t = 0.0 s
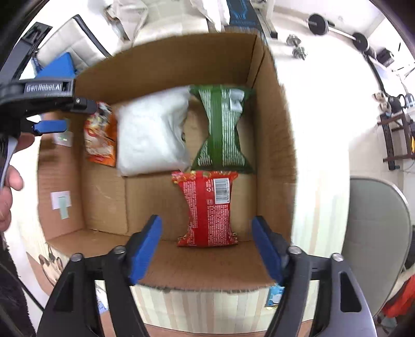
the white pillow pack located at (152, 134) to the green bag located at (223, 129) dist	0.079 m
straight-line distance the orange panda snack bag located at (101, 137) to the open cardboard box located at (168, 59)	0.149 m
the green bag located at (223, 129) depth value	0.165 m
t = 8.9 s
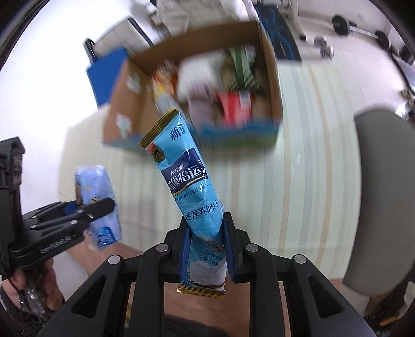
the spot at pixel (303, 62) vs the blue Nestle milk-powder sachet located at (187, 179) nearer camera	The blue Nestle milk-powder sachet located at (187, 179)
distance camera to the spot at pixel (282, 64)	0.271 m
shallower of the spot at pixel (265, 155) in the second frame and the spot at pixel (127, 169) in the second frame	The spot at pixel (265, 155) in the second frame
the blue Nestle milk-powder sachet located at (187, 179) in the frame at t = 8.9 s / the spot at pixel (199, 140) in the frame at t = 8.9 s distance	0.171 m
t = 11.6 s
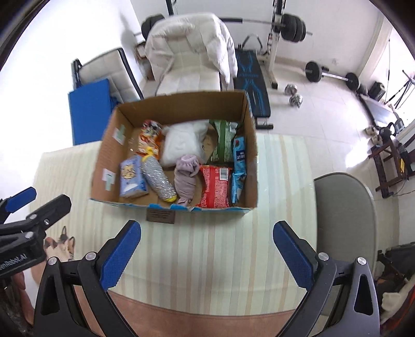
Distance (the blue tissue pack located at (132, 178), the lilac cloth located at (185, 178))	0.137 m
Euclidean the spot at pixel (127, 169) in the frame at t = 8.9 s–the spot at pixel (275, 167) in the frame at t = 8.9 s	0.358 m
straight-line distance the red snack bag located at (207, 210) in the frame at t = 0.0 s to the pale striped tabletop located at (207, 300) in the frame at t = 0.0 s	0.195 m
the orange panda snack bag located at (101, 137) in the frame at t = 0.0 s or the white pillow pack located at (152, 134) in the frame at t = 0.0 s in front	The white pillow pack
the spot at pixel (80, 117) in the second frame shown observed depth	0.699 m
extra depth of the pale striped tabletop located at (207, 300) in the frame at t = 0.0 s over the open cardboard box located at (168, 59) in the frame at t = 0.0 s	0.074 m
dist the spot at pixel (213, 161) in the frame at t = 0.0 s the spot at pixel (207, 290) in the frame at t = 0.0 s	0.139 m
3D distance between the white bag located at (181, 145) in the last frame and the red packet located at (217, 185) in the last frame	0.115 m
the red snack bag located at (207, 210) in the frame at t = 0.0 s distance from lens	0.182 m
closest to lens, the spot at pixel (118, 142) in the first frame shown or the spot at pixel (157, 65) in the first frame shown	The spot at pixel (157, 65) in the first frame shown
